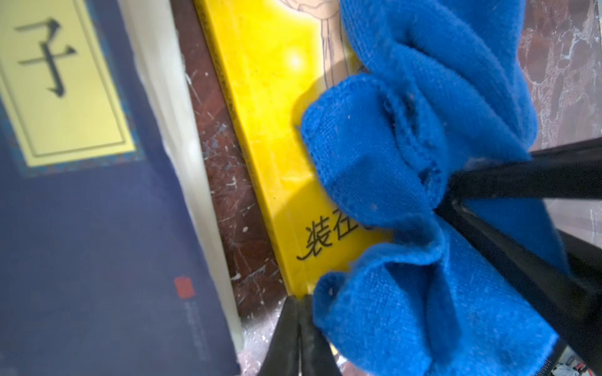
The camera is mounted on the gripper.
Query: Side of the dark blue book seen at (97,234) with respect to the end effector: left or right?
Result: Left
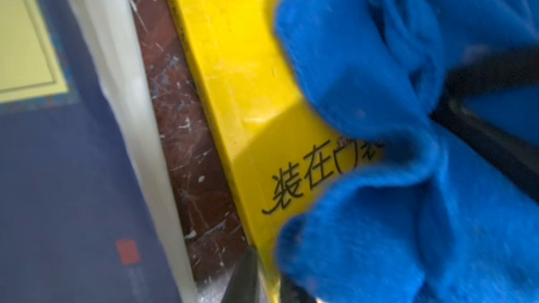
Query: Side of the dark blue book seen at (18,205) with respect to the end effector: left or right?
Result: Left
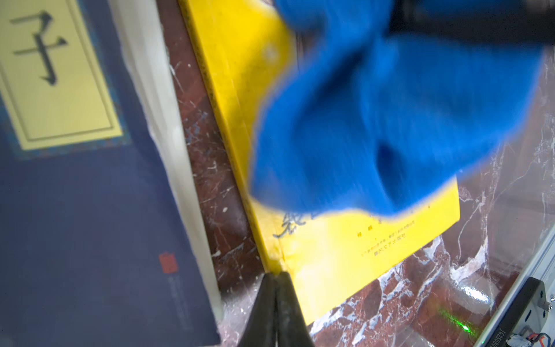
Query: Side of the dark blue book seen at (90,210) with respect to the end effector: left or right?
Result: Left
